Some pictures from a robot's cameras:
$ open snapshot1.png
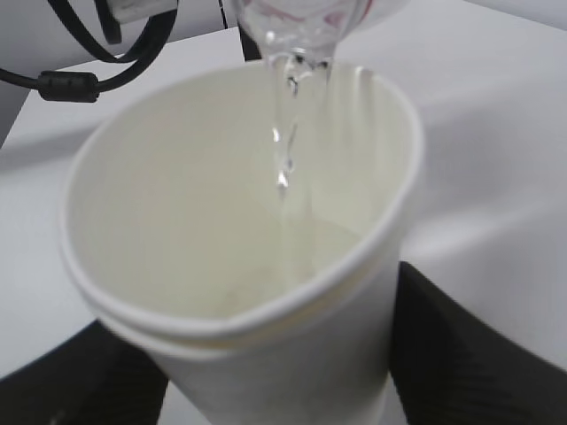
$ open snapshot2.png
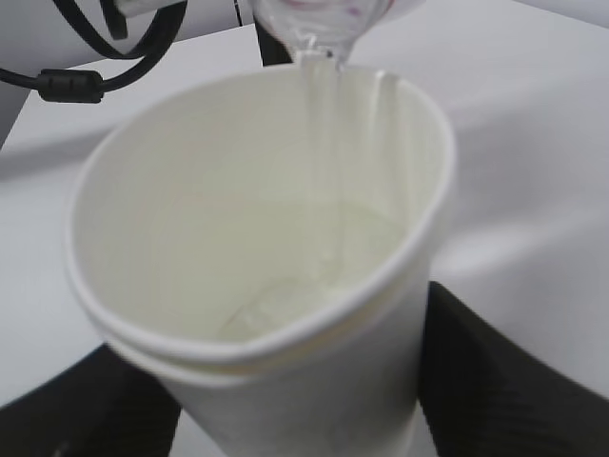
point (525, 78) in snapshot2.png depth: 42.1 cm
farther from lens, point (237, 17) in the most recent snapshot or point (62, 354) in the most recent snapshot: point (237, 17) in the most recent snapshot
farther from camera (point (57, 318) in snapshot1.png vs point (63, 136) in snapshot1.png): point (63, 136) in snapshot1.png
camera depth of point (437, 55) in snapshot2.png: 50.2 cm
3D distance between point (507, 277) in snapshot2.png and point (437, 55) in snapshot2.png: 33.3 cm
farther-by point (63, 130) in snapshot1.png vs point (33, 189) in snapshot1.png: 10.0 cm
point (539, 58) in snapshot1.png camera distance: 43.6 cm
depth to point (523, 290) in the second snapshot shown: 23.0 cm
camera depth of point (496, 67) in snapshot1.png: 43.6 cm
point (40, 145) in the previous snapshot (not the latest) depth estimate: 46.4 cm
